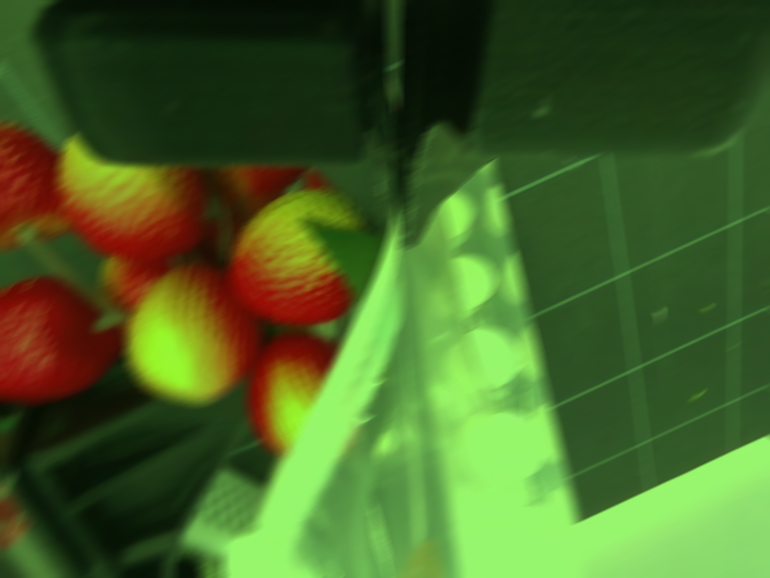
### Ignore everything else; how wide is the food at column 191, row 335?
~0.034 m

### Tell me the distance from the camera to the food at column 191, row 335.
~0.121 m

